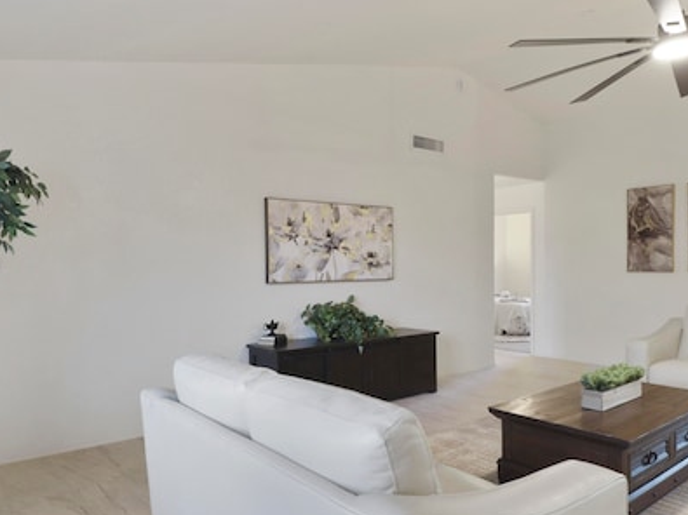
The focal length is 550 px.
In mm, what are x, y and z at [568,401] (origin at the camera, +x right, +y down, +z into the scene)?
(1241, 797, 3015)

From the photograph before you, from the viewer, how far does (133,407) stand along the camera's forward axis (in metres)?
3.97

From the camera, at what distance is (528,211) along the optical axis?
7.26 metres

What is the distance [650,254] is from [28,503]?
5907 mm

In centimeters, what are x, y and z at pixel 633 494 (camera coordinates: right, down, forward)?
(131, 108, 245)

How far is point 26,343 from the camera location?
3.58 metres

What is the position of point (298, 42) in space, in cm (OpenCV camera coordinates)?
(-33, -154, 404)

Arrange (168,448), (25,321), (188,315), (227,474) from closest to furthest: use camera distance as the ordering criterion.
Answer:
(227,474), (168,448), (25,321), (188,315)

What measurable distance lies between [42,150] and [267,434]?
9.75 ft

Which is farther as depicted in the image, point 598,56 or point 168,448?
point 598,56

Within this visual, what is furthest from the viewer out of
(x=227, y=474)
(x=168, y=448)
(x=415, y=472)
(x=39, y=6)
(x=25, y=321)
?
(x=25, y=321)

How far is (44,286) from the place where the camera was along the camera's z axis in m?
3.63

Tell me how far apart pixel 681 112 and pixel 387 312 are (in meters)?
3.57

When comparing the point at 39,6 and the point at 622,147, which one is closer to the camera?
the point at 39,6

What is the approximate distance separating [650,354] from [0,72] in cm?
489

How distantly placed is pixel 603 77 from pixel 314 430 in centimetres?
514

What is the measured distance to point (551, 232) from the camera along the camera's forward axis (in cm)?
682

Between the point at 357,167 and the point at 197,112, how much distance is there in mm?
1583

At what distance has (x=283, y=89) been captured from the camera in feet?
15.4

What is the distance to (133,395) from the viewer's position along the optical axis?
396cm

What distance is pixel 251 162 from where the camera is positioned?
14.9ft

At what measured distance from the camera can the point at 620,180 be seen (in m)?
6.12

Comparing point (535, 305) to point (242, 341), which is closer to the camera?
point (242, 341)
